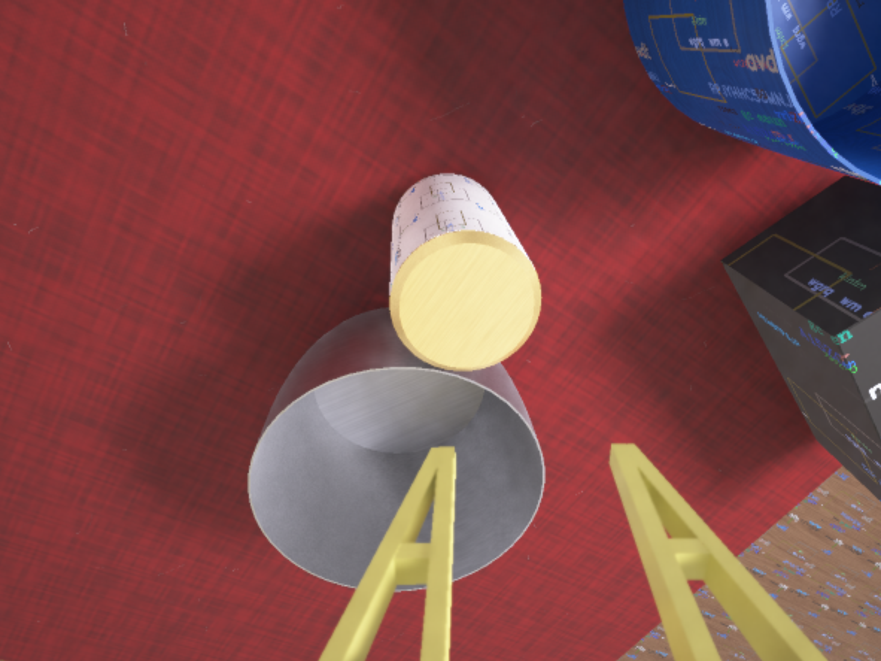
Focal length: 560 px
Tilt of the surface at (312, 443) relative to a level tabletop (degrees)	73 deg
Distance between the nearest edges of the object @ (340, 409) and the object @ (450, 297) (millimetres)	4 millimeters
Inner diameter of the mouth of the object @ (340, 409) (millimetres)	153 millimeters
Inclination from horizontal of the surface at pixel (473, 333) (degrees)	0 deg
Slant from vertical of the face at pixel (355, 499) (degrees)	11 deg
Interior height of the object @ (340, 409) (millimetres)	107 millimeters
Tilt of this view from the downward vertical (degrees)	27 deg
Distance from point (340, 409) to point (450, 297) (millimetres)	190 millimeters
